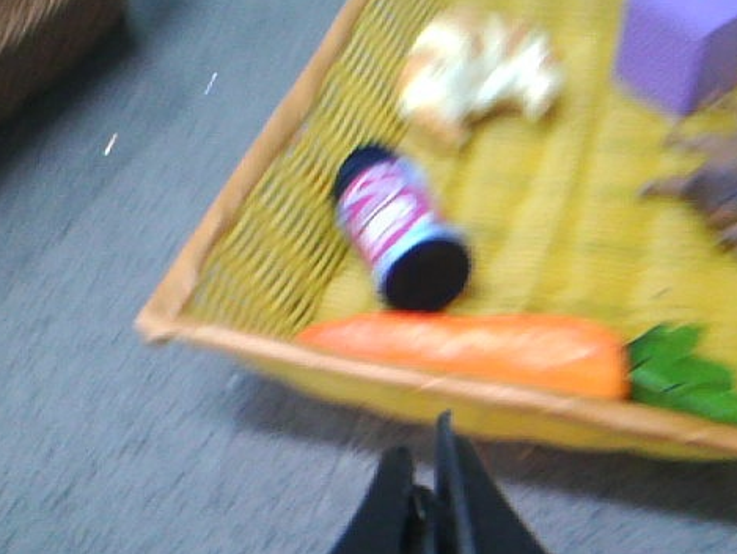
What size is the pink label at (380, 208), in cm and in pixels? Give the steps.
Real size: about 4.3 cm
Opposite edges: (349, 235), (418, 178)
Apparent size = sqrt((418 - 349)^2 + (235 - 178)^2) = 89 px
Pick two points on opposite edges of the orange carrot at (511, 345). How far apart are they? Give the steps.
Real size: about 11.8 cm
Opposite edges: (348, 319), (627, 364)
Apparent size = sqrt((627 - 348)^2 + (364 - 319)^2) = 283 px
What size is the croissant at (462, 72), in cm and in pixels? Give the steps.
Real size: about 8.9 cm
Opposite edges: (412, 47), (544, 113)
Apparent size = sqrt((544 - 412)^2 + (113 - 47)^2) = 148 px
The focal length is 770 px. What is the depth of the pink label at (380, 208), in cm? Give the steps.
Distance from the camera = focal length * real size / apparent size = 770 * 4.3 / 89 = 37.2 cm
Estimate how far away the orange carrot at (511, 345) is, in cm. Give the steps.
Distance from the camera = focal length * real size / apparent size = 770 * 11.8 / 283 = 32.1 cm
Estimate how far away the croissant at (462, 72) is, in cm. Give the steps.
Distance from the camera = focal length * real size / apparent size = 770 * 8.9 / 148 = 46.3 cm
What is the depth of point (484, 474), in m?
0.101
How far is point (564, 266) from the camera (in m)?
0.399
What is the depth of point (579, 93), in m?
0.505
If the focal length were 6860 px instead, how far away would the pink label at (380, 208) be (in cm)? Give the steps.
Distance from the camera = focal length * real size / apparent size = 6860 * 4.3 / 89 = 331.4 cm
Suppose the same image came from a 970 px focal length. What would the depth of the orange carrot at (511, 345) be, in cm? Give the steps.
Distance from the camera = focal length * real size / apparent size = 970 * 11.8 / 283 = 40.4 cm
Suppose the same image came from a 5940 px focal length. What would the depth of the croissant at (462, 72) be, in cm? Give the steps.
Distance from the camera = focal length * real size / apparent size = 5940 * 8.9 / 148 = 357.2 cm
